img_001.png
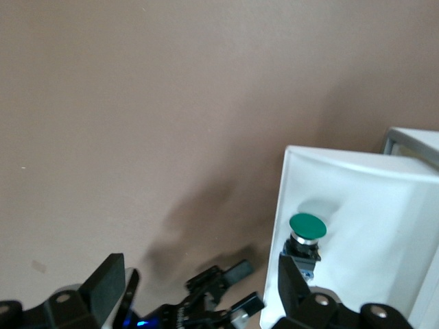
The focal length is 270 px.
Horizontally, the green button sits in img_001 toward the right.
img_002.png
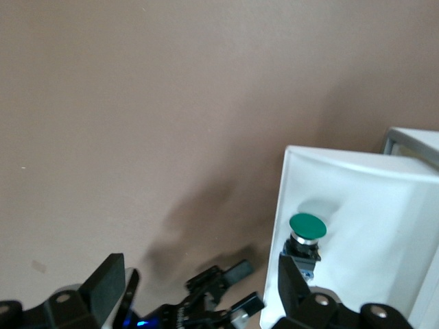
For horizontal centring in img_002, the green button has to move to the left.
